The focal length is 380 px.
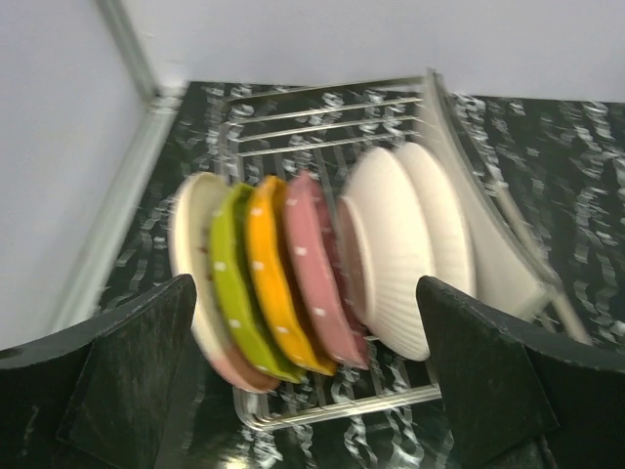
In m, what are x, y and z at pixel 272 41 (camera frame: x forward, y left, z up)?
(0.621, 0.067, 0.322)

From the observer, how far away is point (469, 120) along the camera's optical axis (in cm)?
63.4

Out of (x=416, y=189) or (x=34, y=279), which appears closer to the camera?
(x=416, y=189)

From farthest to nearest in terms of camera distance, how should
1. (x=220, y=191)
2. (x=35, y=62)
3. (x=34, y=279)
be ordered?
1. (x=34, y=279)
2. (x=35, y=62)
3. (x=220, y=191)

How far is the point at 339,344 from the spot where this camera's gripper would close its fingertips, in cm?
16.5

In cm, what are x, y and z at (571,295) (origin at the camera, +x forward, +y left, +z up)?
(46.7, -32.0, -7.1)

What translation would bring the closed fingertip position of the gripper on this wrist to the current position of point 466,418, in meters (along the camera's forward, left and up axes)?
(-0.044, -0.044, -0.031)

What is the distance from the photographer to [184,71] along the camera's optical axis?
2.249ft

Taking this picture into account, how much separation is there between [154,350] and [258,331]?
17.8 cm

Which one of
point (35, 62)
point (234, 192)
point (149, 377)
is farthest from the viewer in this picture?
point (35, 62)

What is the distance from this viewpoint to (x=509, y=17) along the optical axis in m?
0.55

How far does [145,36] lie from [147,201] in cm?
29.7

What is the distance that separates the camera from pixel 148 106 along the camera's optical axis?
2.276 ft

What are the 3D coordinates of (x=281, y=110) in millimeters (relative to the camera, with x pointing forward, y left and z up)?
(652, 55, 218)

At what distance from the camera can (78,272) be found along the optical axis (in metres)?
0.53

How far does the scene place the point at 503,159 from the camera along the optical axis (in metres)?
0.59

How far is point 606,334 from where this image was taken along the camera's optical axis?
441 millimetres

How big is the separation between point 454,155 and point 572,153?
0.44 m

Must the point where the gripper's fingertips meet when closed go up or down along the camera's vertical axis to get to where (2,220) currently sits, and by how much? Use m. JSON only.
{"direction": "up", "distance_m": 0.040}

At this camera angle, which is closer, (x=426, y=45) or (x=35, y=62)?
(x=35, y=62)

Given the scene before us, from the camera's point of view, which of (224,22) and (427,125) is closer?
(427,125)

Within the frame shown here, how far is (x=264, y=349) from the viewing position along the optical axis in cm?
28.9

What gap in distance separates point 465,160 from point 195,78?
0.58 metres

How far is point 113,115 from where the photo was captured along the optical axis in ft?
2.02

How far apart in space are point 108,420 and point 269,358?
0.21 metres

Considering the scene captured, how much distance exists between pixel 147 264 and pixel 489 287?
413 millimetres

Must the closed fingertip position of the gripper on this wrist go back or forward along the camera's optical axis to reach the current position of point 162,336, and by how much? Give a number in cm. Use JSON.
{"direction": "back", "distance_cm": 3.4}
